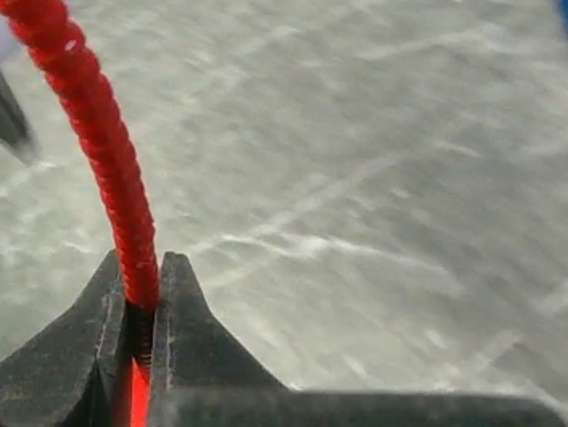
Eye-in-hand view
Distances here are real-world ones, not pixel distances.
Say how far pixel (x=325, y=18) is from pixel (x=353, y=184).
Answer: A string stretched from pixel (x=325, y=18) to pixel (x=353, y=184) would measure 13.2 cm.
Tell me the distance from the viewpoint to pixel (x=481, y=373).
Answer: The image puts pixel (x=481, y=373) at a depth of 36.9 cm.
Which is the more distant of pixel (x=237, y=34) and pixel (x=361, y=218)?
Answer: Depth comparison of pixel (x=237, y=34) and pixel (x=361, y=218): the farther is pixel (x=237, y=34).
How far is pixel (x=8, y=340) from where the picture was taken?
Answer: The depth of pixel (x=8, y=340) is 53.5 cm.
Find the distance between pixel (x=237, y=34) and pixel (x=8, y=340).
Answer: In the real scene, pixel (x=237, y=34) and pixel (x=8, y=340) are separated by 30.0 cm, point to point.
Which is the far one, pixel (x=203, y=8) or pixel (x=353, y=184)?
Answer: As for pixel (x=203, y=8) and pixel (x=353, y=184), the farther away is pixel (x=203, y=8).
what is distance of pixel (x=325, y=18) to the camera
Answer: Pixel (x=325, y=18) appears at a camera distance of 49.4 cm.
